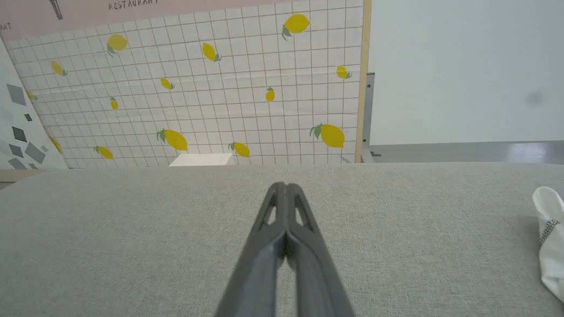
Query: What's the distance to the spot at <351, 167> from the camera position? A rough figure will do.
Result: About 417 millimeters.
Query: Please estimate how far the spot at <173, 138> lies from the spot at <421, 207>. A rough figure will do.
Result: About 917 millimeters.
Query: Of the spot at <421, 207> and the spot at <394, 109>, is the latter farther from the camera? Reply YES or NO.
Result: YES.
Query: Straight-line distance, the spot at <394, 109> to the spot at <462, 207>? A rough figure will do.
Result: About 791 millimeters.
